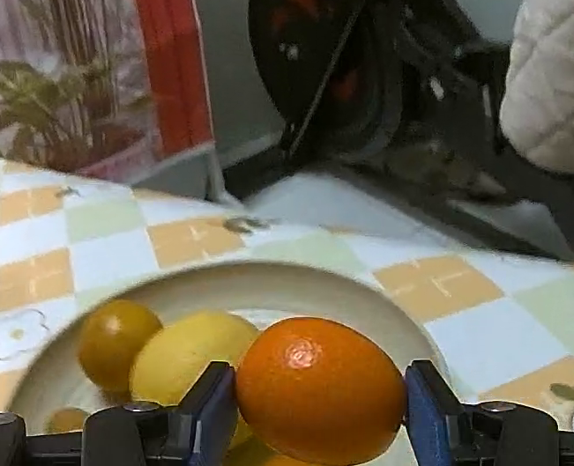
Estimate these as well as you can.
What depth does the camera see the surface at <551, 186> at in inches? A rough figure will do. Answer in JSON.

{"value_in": 37}

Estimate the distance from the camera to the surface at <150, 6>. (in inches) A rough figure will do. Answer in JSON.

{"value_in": 41}

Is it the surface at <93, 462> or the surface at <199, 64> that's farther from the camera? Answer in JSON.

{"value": "surface at <199, 64>"}

